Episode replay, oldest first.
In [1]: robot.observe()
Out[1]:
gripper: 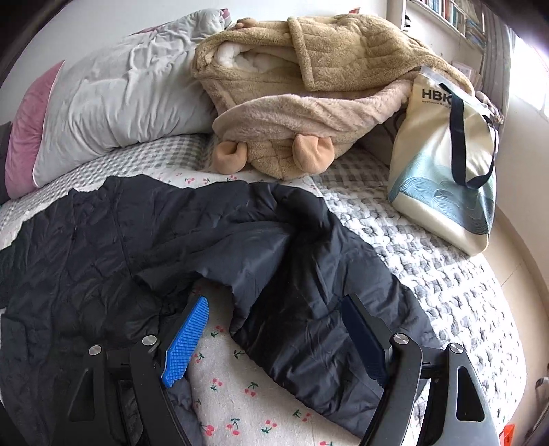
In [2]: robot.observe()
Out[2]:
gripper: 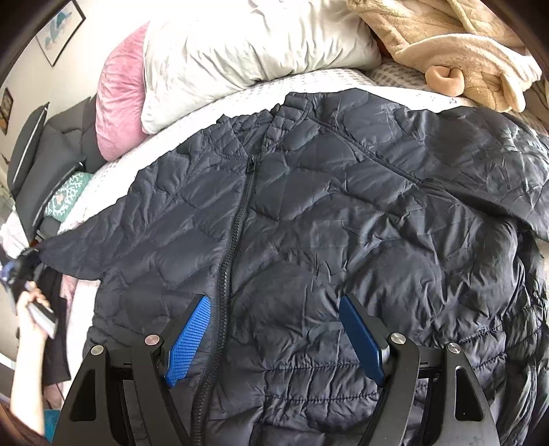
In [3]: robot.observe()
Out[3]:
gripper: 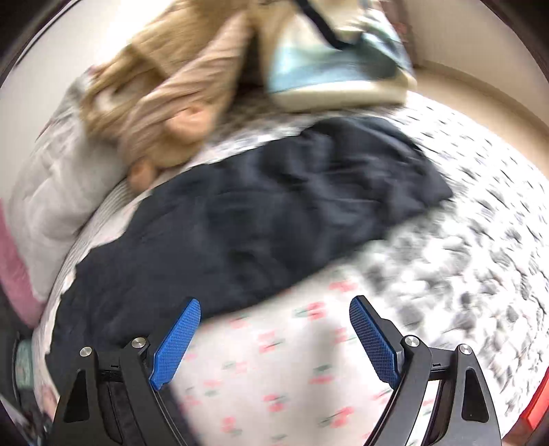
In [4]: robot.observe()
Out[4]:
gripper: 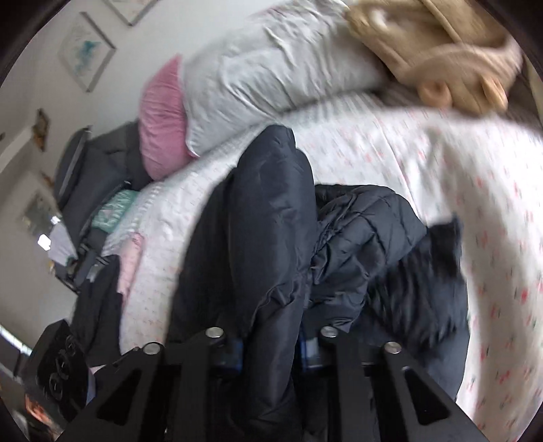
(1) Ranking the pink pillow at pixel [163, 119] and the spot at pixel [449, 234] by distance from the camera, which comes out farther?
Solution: pink pillow at pixel [163, 119]
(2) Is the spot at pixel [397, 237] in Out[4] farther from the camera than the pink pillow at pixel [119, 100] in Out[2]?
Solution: No.
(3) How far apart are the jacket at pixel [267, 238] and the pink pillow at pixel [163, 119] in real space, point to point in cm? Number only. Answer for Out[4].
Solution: 103.0
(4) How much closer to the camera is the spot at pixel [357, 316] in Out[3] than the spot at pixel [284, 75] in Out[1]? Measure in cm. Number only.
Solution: 29.9
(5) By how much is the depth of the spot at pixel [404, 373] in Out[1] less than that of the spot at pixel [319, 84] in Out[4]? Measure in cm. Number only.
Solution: 46.0
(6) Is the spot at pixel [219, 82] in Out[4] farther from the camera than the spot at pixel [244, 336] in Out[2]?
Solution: Yes.
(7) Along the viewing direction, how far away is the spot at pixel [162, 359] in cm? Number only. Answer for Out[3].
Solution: 6.6
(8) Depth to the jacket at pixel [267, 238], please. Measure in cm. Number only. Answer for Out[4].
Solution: 9.5
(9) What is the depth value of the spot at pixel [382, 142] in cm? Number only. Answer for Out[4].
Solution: 31.2
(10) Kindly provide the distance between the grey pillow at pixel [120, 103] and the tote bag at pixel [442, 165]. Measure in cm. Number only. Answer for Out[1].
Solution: 84.7
